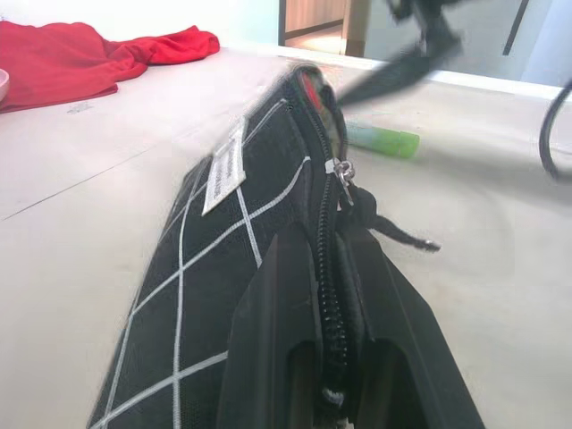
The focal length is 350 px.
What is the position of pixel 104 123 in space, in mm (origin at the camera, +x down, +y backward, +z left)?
(-97, -374, 197)

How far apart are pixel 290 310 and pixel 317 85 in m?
0.12

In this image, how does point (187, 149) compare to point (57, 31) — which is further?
point (57, 31)

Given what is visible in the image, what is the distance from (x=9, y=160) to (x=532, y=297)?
1.311ft

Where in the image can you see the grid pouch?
(223, 260)

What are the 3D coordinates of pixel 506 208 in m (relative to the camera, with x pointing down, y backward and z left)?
(-0.004, -0.256, -0.159)

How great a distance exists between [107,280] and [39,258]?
0.05 meters

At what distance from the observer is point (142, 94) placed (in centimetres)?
46.3

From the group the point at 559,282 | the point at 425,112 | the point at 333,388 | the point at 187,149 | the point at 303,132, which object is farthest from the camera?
the point at 425,112

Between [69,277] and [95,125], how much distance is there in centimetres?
23.9

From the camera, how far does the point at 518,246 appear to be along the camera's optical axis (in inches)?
8.71

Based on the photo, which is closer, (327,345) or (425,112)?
(327,345)

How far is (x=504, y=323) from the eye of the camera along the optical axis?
17.2cm

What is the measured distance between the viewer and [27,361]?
0.15 meters

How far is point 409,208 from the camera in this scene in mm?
251

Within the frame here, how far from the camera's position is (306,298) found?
63 mm

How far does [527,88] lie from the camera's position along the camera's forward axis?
0.52 m

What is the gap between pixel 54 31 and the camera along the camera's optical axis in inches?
19.26
